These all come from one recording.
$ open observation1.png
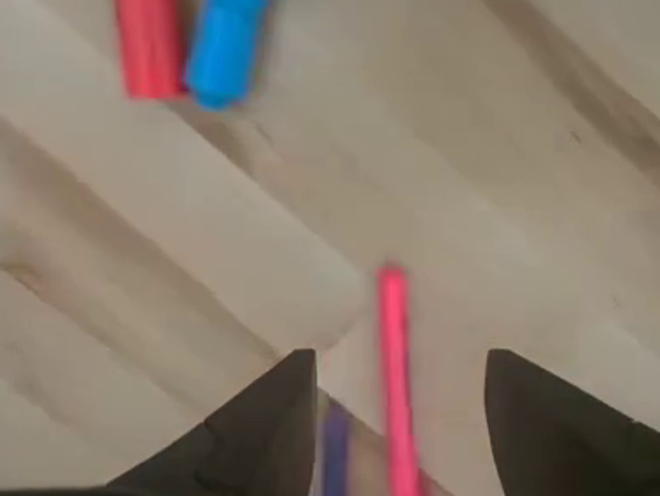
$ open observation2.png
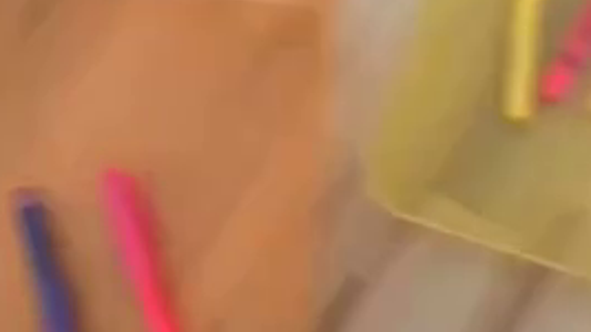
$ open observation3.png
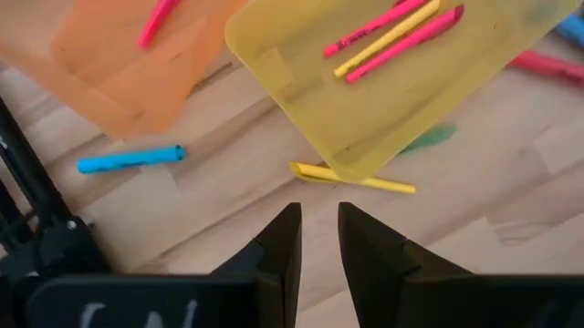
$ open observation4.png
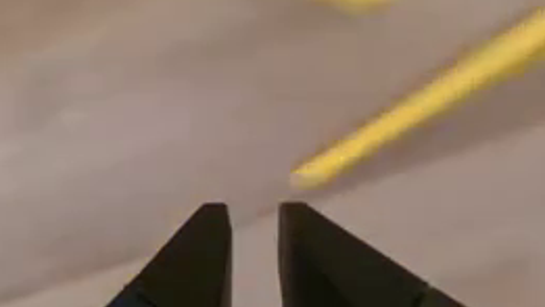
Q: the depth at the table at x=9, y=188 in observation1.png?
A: 207 mm
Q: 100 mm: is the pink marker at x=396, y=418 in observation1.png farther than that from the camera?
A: yes
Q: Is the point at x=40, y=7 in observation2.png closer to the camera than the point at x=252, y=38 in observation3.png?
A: no
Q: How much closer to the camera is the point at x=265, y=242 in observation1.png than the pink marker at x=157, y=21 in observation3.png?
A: 122 mm
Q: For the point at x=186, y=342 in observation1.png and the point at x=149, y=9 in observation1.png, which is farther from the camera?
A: the point at x=186, y=342 in observation1.png
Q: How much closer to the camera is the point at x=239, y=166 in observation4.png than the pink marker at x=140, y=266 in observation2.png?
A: 46 mm
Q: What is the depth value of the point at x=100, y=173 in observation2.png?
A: 330 mm
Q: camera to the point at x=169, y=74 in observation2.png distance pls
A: 334 mm
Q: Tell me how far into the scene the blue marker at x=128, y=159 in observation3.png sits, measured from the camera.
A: 326 mm
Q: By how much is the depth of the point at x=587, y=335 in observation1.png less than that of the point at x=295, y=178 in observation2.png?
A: 125 mm
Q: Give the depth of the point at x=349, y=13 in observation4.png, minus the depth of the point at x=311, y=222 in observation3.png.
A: -84 mm
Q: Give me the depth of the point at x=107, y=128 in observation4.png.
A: 260 mm
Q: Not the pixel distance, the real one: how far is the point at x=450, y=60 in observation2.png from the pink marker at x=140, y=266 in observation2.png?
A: 159 mm
